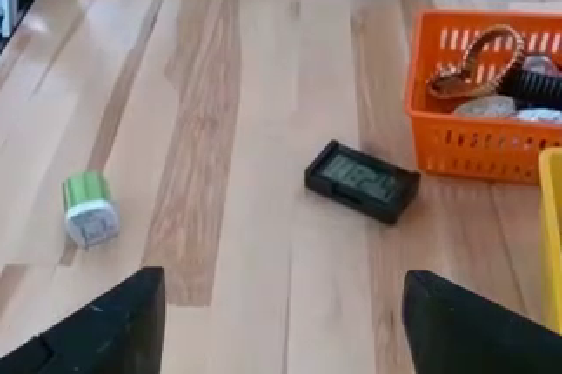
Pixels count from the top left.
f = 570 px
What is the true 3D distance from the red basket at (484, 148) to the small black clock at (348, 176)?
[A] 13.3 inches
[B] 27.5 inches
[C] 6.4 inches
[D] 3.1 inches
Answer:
[D]
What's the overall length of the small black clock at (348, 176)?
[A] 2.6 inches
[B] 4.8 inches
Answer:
[A]
